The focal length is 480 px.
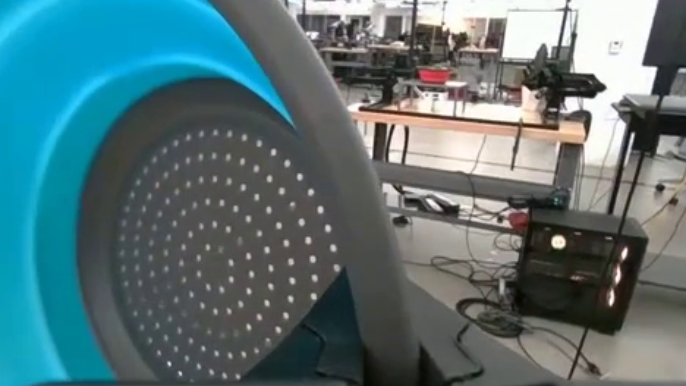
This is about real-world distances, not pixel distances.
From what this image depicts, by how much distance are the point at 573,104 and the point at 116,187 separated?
2.98m

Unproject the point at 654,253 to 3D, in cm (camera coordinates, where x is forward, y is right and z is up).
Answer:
(274.5, 176.5, -34.3)

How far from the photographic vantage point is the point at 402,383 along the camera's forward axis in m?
0.07

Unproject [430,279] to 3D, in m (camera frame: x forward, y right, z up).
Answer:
(2.586, 0.470, -0.472)

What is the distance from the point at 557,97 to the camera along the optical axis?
259.9 cm

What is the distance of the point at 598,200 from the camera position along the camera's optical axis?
270.0 cm

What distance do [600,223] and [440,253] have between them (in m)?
0.91

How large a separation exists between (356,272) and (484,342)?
0.068ft

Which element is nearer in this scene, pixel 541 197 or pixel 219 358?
pixel 219 358

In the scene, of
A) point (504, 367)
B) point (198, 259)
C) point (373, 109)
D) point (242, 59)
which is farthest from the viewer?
point (373, 109)

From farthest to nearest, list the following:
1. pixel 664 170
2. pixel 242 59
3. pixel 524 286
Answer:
pixel 664 170, pixel 524 286, pixel 242 59

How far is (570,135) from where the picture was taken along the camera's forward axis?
88.17 inches

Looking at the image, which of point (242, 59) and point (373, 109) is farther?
point (373, 109)

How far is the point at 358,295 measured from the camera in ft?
0.23

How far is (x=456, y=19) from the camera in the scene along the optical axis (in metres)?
4.26

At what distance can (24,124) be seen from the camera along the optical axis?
0.509 feet

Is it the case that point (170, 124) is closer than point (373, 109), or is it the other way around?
point (170, 124)

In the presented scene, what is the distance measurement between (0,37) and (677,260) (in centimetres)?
321.2

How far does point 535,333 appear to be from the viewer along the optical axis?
2149mm

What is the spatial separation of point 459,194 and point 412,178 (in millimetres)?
276

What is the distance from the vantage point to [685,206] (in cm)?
330.2

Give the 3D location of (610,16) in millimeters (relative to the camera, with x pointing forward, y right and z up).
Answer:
(4438, 2436, 1604)

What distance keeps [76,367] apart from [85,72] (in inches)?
4.26
